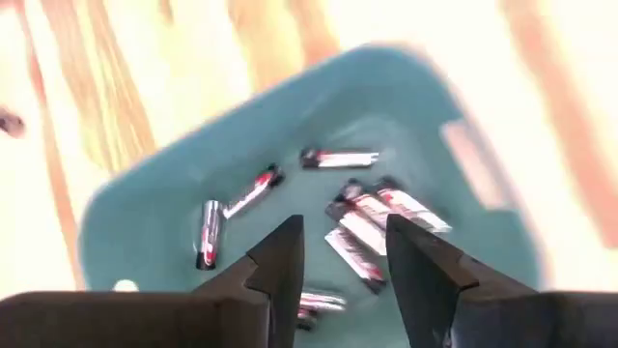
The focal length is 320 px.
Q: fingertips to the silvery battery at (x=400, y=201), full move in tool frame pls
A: 4.4 cm right, 2.7 cm down, 8.3 cm forward
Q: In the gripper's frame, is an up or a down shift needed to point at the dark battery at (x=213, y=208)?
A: down
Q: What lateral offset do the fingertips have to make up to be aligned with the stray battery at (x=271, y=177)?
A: 3.9 cm left
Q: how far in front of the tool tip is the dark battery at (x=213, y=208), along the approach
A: ~10.3 cm
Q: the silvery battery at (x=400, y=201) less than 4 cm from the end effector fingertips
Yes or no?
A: no
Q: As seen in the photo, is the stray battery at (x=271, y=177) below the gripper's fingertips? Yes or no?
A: no
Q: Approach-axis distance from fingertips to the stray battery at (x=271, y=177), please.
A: ~10.5 cm
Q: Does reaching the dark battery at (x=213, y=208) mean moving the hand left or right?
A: left
